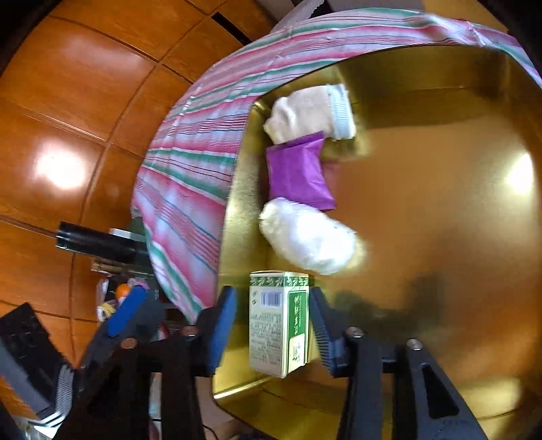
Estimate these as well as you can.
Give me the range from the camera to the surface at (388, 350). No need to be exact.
~0.07 meters

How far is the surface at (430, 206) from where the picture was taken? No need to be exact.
~0.11 meters

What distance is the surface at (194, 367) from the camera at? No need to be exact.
~0.06 meters

